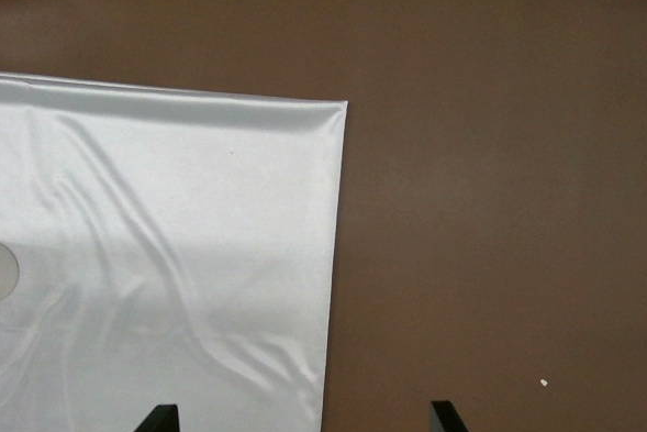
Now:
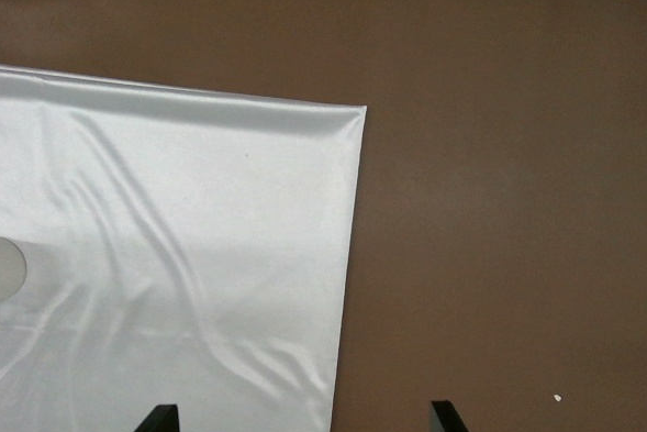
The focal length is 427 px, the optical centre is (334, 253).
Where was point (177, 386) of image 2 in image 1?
[171, 381]
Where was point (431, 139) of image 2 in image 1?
[412, 131]
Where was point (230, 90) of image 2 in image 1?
[213, 89]
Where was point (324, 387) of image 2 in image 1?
[314, 378]
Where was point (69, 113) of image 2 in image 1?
[56, 116]
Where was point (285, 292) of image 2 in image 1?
[273, 287]
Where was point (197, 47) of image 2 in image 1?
[179, 48]
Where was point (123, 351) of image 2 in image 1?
[116, 348]
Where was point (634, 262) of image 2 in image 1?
[615, 247]
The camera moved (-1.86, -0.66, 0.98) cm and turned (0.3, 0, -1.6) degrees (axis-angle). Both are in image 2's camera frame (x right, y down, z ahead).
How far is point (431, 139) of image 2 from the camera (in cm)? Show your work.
Match in image 1: (412, 131)
Lens distortion: small
Corrected for the turn = (412, 131) rotated by (-0.3, 0, 1.6) degrees = (415, 136)
Parallax in x = 415 - 431 = -16 px
Pixels from centre = 415 - 334 = 81 px
Depth = (focal length * move right - pixels from centre * move ahead) / parallax = (427 * (-1.86) - 81 * 0.98) / (-16) = (-794.22 - 79.38) / (-16) = -873.6 / (-16) = 54.6 cm
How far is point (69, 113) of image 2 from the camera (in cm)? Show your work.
Match in image 1: (56, 116)
Lens distortion: small
Corrected for the turn = (56, 116) rotated by (-0.3, 0, 1.6) degrees = (60, 111)
Parallax in x = 60 - 69 = -9 px, too small to triangulate
Depth by eye ≈ 56.1 cm
